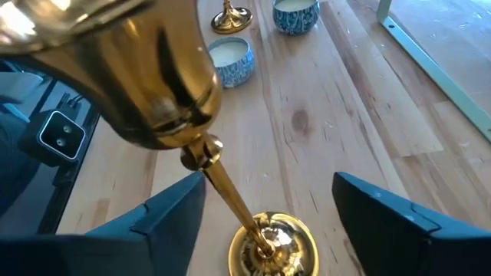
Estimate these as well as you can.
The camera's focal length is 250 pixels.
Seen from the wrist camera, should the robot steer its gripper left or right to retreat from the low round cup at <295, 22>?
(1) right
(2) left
2

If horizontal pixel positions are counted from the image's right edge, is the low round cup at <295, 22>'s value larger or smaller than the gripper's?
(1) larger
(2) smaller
2

